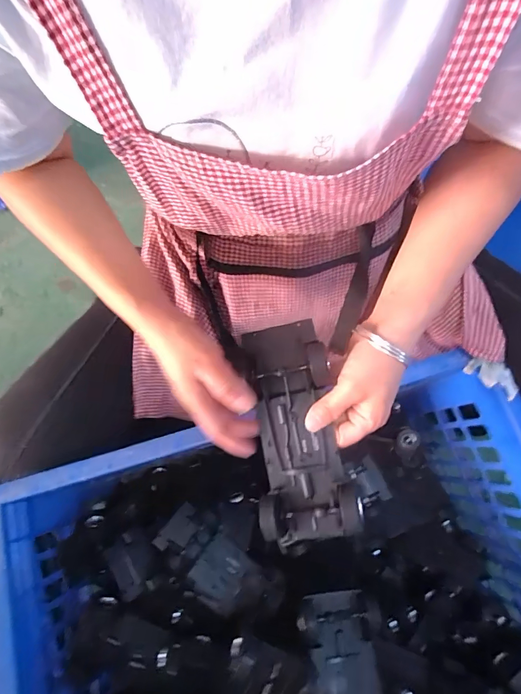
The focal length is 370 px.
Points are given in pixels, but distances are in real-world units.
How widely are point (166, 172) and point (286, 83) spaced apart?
3.94 inches

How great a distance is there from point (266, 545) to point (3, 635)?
0.360 metres

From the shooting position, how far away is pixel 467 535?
0.575 m

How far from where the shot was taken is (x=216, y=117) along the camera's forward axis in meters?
0.215

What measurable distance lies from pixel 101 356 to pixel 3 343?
0.603 metres

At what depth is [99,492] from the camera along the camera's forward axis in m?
0.599

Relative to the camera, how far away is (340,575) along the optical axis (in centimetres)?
57.3

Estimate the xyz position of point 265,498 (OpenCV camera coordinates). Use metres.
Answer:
(0.004, 0.136, 0.337)

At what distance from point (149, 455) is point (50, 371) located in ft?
0.501

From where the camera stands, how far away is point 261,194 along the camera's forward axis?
25.9cm

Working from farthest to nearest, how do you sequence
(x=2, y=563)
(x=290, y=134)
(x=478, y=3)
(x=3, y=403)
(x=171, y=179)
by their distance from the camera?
(x=3, y=403)
(x=2, y=563)
(x=171, y=179)
(x=290, y=134)
(x=478, y=3)

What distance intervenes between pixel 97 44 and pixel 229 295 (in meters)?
0.268

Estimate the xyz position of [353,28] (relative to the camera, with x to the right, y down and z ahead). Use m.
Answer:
(0.044, -0.152, 0.180)

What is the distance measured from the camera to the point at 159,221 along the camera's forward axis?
44.3 cm

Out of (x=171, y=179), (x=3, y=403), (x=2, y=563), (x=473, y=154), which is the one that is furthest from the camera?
(x=3, y=403)

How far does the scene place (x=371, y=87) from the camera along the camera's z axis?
199mm

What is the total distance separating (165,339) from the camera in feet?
1.043

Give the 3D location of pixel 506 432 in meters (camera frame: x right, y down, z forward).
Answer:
(0.295, 0.103, 0.450)

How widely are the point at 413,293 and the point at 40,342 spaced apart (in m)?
0.877

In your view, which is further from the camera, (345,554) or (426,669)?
(345,554)

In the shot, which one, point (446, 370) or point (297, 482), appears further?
point (446, 370)

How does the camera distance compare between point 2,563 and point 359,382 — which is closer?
point 359,382

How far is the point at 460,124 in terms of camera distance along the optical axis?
0.214 meters
